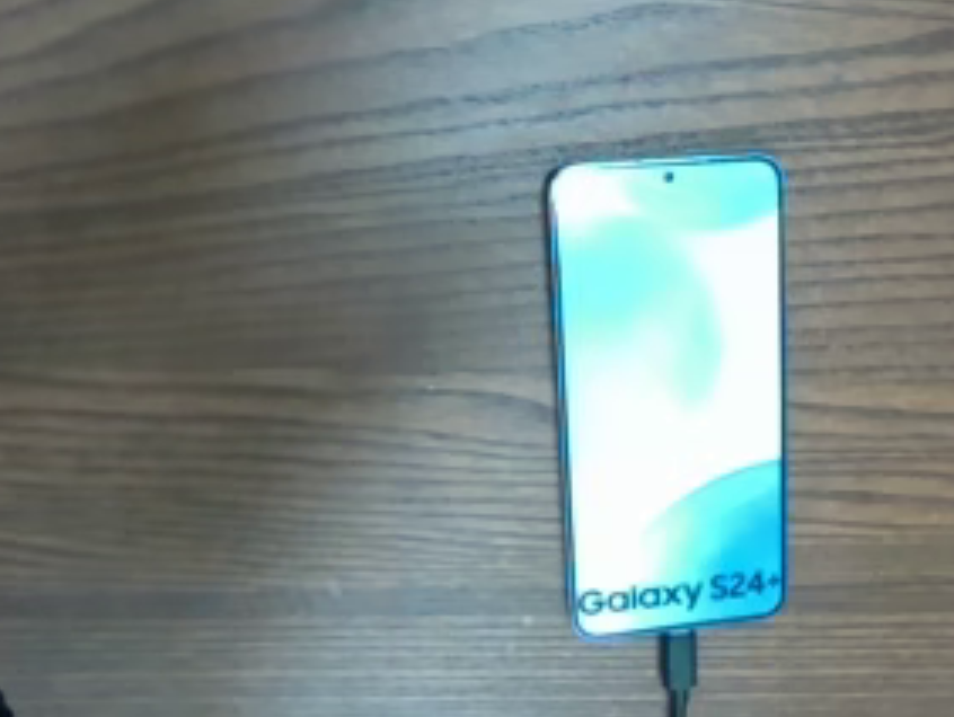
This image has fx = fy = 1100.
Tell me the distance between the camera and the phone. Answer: 13.6 in.
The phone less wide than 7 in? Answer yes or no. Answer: Yes.
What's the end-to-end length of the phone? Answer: 6.1 in.
